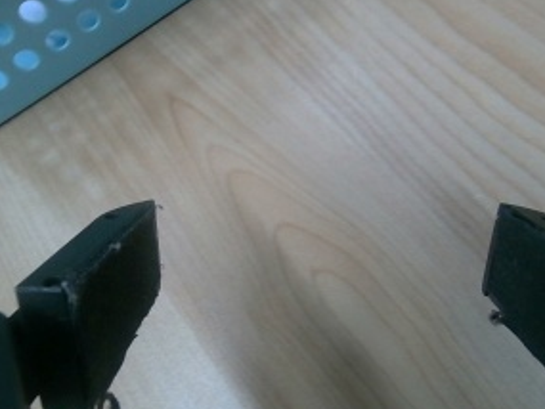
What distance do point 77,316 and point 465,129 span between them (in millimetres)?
147

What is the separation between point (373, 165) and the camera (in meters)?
0.158

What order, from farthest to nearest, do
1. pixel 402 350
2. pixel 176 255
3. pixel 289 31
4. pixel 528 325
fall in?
pixel 289 31 > pixel 176 255 > pixel 402 350 > pixel 528 325

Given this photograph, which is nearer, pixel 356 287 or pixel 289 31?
pixel 356 287

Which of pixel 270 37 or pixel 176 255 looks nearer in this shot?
pixel 176 255

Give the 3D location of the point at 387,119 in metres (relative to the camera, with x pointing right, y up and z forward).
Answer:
(0.045, 0.034, 0.164)

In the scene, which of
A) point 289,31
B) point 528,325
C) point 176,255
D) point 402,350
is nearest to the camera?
point 528,325

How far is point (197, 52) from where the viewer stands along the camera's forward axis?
0.617 ft

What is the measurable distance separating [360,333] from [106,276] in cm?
9.3

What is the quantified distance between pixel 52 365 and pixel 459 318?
11.9 cm

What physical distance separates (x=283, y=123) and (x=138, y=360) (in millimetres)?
104

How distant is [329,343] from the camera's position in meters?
0.138

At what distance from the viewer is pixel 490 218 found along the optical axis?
0.475 ft

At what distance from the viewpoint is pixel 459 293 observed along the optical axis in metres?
0.137

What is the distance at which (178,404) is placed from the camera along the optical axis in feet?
0.451

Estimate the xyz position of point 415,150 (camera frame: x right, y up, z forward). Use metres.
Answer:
(0.055, 0.021, 0.157)

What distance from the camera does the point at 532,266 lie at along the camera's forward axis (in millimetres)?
79

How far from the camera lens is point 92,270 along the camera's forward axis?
0.068 metres

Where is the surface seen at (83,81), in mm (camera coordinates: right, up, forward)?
(-87, 57, 192)

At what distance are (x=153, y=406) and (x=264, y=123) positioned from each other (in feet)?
0.366

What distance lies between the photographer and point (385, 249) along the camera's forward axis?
0.146 meters

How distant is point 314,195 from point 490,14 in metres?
0.111

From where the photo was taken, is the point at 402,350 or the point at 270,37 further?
the point at 270,37
